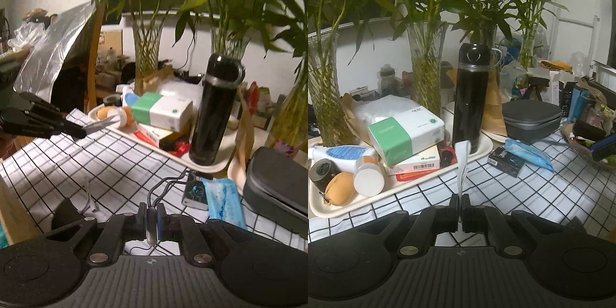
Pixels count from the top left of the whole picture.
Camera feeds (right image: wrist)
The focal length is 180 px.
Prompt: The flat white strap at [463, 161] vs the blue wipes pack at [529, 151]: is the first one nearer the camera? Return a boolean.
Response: true

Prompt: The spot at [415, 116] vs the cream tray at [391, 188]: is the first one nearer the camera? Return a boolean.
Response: false

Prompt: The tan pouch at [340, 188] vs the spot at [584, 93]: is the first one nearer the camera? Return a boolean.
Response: true

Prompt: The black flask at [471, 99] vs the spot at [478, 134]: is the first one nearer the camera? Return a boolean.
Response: true

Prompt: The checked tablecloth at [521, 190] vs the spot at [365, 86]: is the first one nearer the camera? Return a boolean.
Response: true

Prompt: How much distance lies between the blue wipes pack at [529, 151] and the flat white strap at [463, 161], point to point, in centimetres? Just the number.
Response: 28.0

